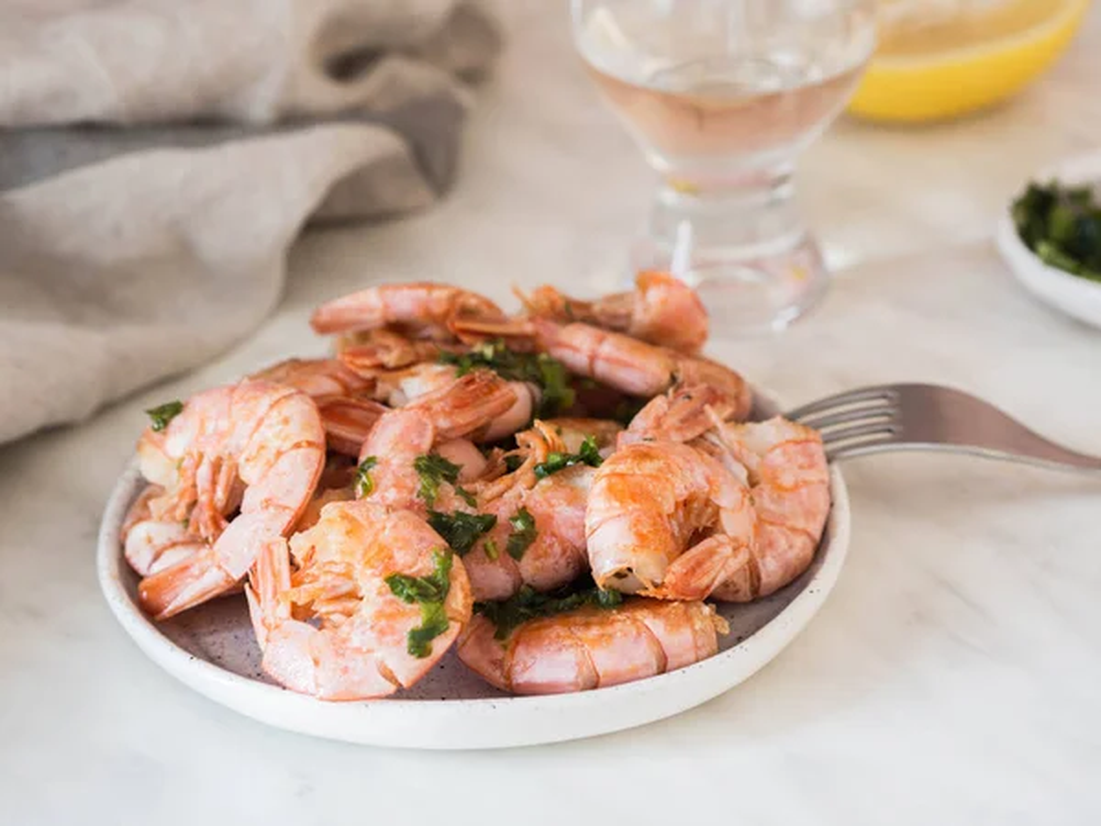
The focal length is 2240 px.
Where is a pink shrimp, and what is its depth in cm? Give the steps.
Position in the image: (619, 358)
Endpoints: (461, 322), (751, 395)
Span in pixels = sqrt((751 - 461)^2 + (395 - 322)^2) = 299 px
Actual span ≈ 7.2 cm
Distance from the camera = focal length * actual span / span in pixels = 2240 * 7.2 / 299 = 53.9 cm
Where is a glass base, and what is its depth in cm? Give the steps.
Position in the image: (738, 252)
Endpoints: (654, 208), (822, 296)
Span in pixels = sqrt((822 - 654)^2 + (296 - 208)^2) = 190 px
Actual span ≈ 5.5 cm
Distance from the camera = focal length * actual span / span in pixels = 2240 * 5.5 / 190 = 64.8 cm
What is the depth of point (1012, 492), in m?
0.558
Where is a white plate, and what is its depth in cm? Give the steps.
Position in the image: (450, 683)
Endpoints: (158, 661), (791, 639)
Span in pixels = sqrt((791 - 158)^2 + (661 - 639)^2) = 633 px
Actual span ≈ 13.4 cm
Distance from the camera = focal length * actual span / span in pixels = 2240 * 13.4 / 633 = 47.4 cm
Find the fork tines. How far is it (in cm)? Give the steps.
Position in the image: (854, 419)
Endpoints: (788, 417), (898, 413)
Span in pixels = sqrt((898 - 788)^2 + (417 - 413)^2) = 110 px
Actual span ≈ 2.7 cm
Distance from the camera = focal length * actual span / span in pixels = 2240 * 2.7 / 110 = 55.0 cm
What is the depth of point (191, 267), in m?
0.656
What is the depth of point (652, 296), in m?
0.554
